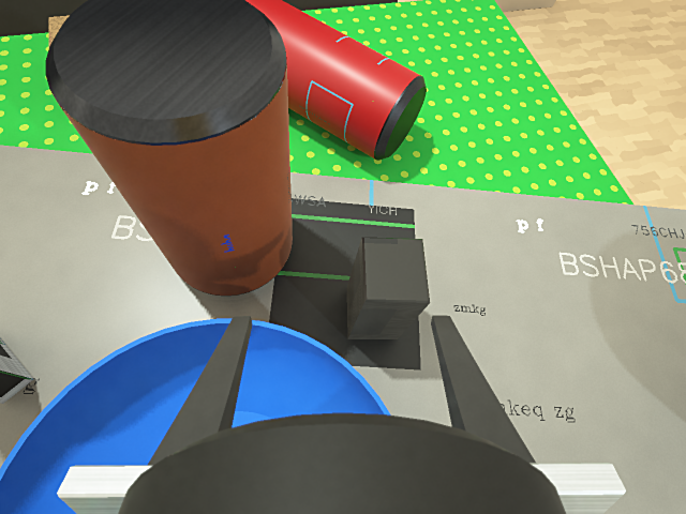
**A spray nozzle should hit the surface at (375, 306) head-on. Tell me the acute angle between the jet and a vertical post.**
89°

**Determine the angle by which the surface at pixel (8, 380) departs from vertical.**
0°

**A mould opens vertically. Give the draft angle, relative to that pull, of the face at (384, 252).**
90°

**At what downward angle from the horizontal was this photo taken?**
64°

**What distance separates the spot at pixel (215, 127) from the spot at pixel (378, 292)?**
3.3 inches

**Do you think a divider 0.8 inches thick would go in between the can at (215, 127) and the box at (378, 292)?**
yes

